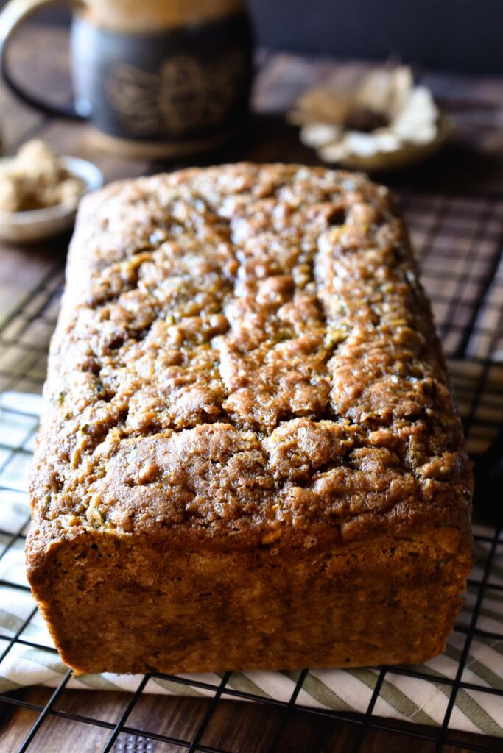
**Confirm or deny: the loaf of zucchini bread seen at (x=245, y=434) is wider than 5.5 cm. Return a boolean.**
true

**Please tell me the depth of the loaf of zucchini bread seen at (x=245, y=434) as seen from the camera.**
38.9 cm

